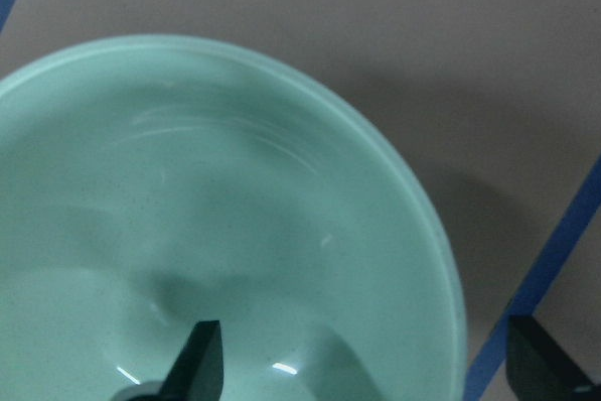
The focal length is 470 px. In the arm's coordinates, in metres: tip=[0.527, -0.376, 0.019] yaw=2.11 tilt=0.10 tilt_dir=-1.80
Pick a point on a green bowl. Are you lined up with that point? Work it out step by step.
Green bowl: pixel (186, 181)
Where the gripper would land: (361, 327)
Offset right in the picture: about -0.062 m
Offset up in the picture: about 0.051 m
Picture right, in the arm's axes = (cos(yaw), sin(yaw)) = (cos(2.11), sin(2.11)) = (-0.513, 0.858)
Picture up, in the arm's axes = (-sin(yaw), cos(yaw)) = (-0.858, -0.513)
Move = offset right * picture right + offset up * picture up = -0.062 * (-0.513, 0.858) + 0.051 * (-0.858, -0.513) = (-0.012, -0.079) m
Target = tip + move = (0.527, -0.376) + (-0.012, -0.079) = (0.515, -0.455) m
Length of the move = sqrt((-0.012)^2 + (-0.079)^2) = 0.080 m
Lined up (within 0.02 m)? 0.080 >= 0.02, so no
